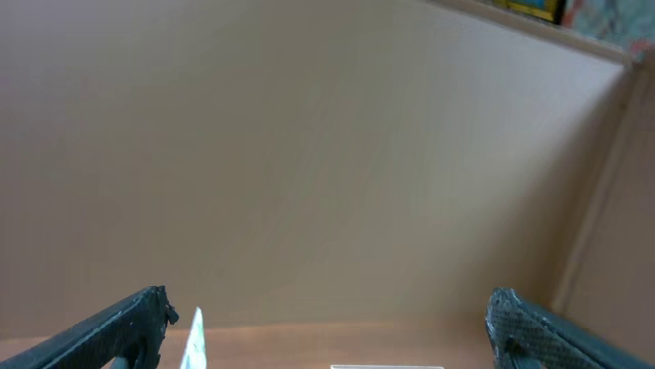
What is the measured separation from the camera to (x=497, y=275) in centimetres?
91.1

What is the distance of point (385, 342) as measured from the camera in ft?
2.440

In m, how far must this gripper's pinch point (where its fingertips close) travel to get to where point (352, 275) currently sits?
0.704

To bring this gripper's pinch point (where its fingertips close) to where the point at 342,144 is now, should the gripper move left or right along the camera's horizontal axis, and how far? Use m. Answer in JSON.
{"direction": "right", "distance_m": 0.030}

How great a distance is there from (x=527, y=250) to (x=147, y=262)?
94.6 cm

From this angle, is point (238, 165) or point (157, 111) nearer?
point (157, 111)

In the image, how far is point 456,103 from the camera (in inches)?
28.54

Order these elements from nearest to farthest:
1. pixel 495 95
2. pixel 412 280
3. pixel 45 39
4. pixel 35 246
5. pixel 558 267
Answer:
pixel 45 39 → pixel 35 246 → pixel 495 95 → pixel 412 280 → pixel 558 267

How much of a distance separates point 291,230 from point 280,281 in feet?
0.398

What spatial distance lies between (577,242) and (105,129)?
1.191 metres

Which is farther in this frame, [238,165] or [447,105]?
[447,105]

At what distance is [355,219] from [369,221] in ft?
0.117

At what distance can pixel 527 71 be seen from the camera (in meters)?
0.752

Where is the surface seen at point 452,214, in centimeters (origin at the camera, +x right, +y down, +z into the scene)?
(30.5, 7.1, 80.9)

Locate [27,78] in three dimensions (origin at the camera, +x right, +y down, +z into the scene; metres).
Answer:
(-0.459, -0.163, 0.502)

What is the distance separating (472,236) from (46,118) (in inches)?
35.86

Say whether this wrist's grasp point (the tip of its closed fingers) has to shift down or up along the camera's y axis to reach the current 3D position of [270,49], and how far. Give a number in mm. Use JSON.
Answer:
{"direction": "up", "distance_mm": 274}

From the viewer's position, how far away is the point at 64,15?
1.615 ft

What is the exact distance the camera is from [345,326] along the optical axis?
0.786 m

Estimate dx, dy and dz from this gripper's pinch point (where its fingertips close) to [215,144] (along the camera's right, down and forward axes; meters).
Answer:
(-0.206, -0.110, 0.515)

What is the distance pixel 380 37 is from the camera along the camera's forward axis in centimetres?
63.5

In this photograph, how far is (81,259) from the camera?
1.977 feet

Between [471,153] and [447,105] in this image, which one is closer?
[447,105]

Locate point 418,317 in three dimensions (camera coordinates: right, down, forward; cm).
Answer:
(23.6, 34.6, 86.8)

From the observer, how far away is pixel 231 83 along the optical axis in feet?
1.925

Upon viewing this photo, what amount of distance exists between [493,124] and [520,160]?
0.133 m

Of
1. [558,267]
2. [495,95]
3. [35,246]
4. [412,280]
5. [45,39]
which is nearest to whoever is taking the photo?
[45,39]
